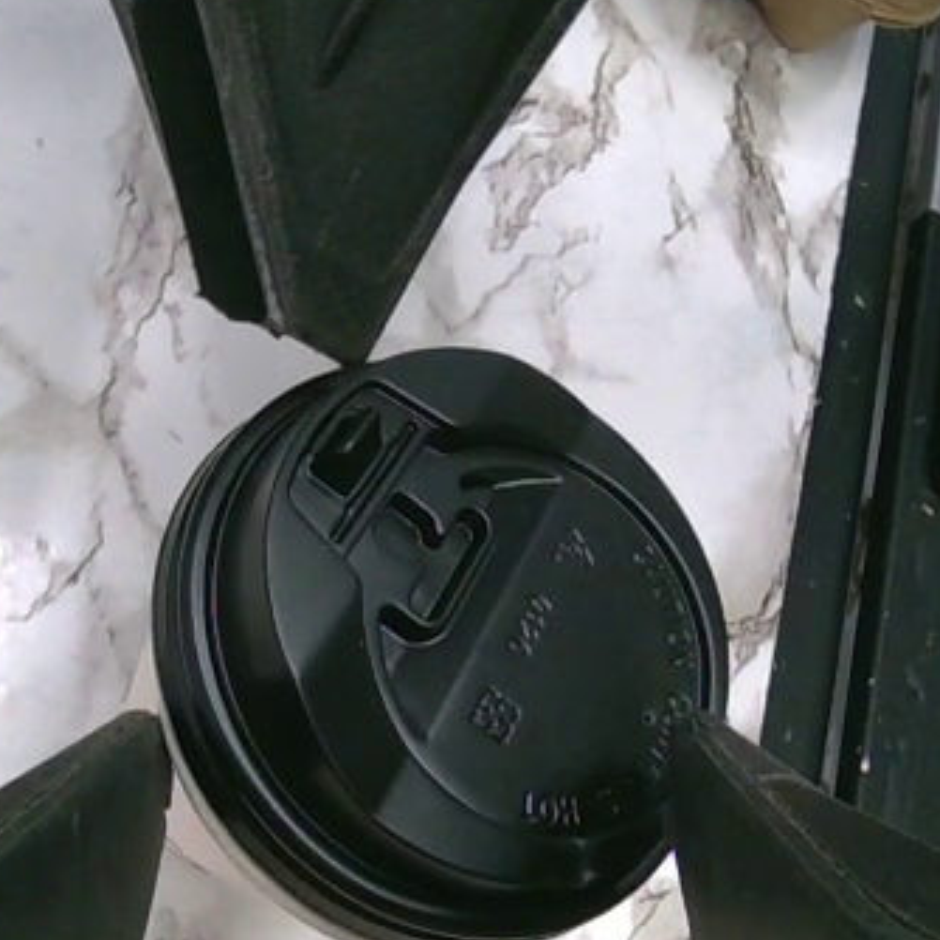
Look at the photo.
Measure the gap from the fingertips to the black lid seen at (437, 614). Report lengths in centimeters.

1.8 centimetres

